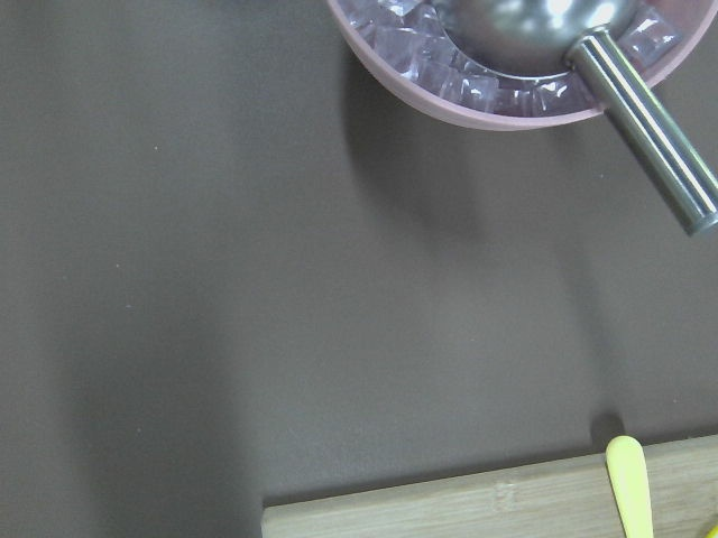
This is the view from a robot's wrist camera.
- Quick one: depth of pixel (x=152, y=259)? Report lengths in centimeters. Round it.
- 32 cm
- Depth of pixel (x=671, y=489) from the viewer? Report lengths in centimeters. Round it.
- 31 cm
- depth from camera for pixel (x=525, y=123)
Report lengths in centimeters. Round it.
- 23 cm
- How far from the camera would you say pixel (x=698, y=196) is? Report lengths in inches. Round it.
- 8 in
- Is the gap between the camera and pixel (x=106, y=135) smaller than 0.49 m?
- yes
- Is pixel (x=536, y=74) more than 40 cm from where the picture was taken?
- no
